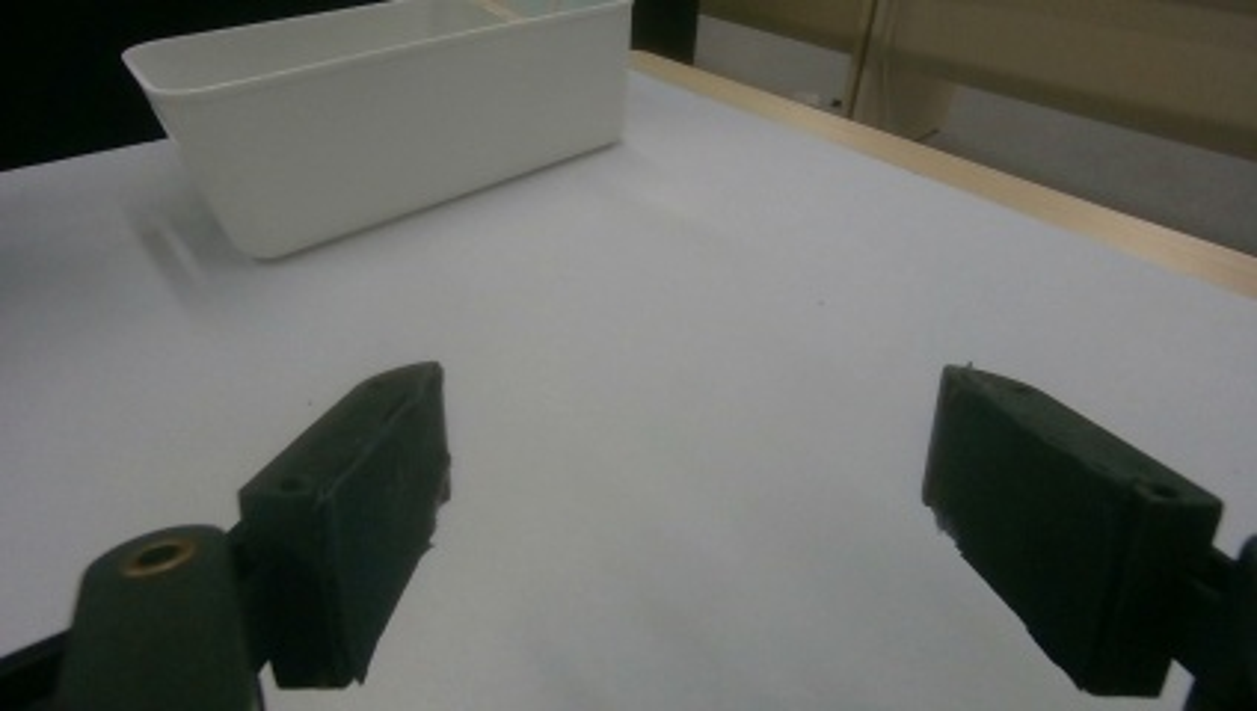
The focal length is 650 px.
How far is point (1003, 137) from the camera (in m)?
2.13
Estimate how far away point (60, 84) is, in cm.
47.9
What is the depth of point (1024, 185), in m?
0.46
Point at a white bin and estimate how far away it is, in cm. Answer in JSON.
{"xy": [348, 114], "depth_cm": 32.9}
